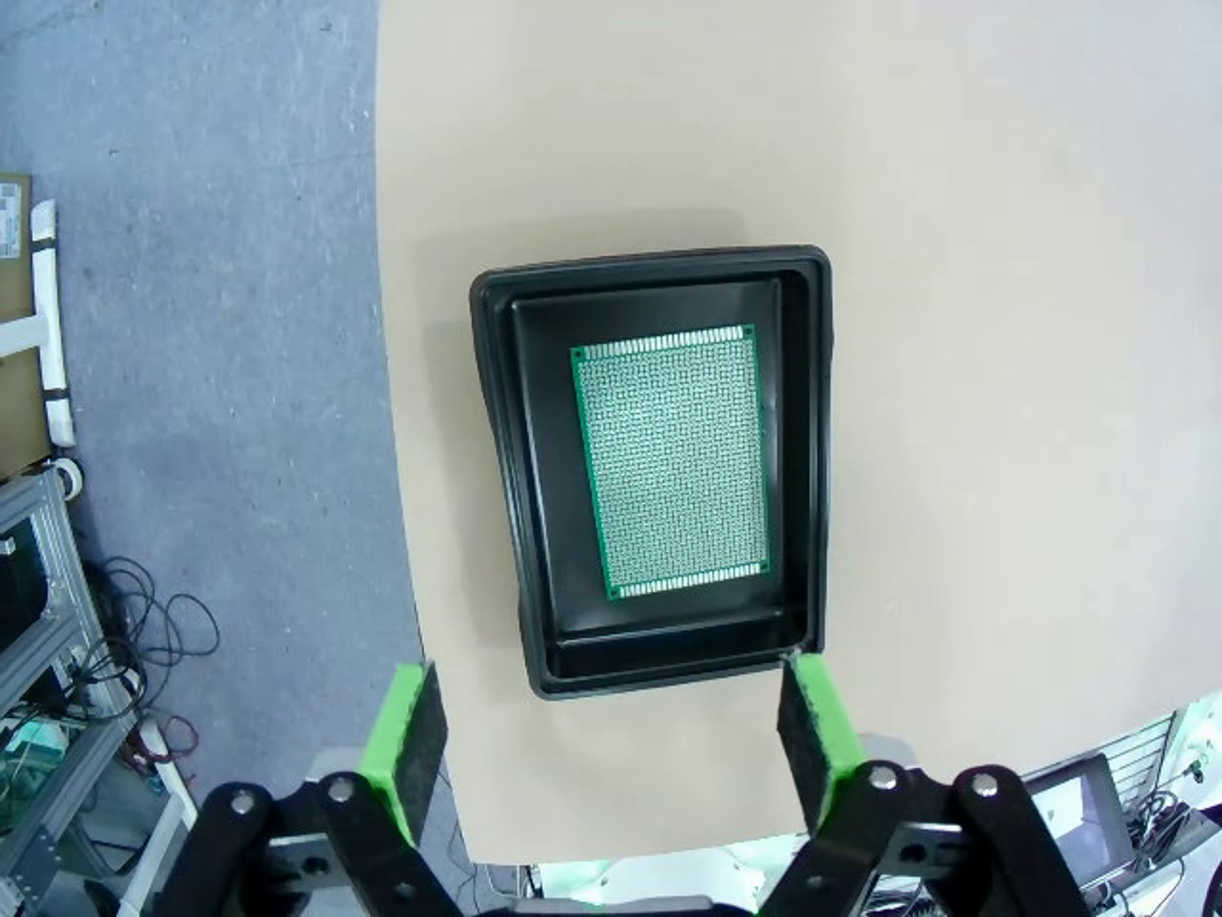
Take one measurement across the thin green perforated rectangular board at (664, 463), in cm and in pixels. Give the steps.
Physical size ≈ 7.8 cm
Opposite edges: (588, 474), (762, 450)
Apparent size = sqrt((762 - 588)^2 + (474 - 450)^2) = 176 px
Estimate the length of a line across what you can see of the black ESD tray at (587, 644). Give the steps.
Physical size ≈ 13.1 cm
Opposite edges: (504, 486), (826, 450)
Apparent size = sqrt((826 - 504)^2 + (486 - 450)^2) = 324 px
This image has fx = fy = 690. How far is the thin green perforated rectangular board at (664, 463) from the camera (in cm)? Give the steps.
Depth = focal length * physical size / apparent size = 690 * 7.8 / 176 = 30.6 cm
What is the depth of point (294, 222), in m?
1.029
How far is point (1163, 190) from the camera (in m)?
0.285
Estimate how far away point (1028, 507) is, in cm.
33.5
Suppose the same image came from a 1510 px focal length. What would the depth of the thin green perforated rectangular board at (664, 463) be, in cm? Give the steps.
Depth = focal length * physical size / apparent size = 1510 * 7.8 / 176 = 66.9 cm
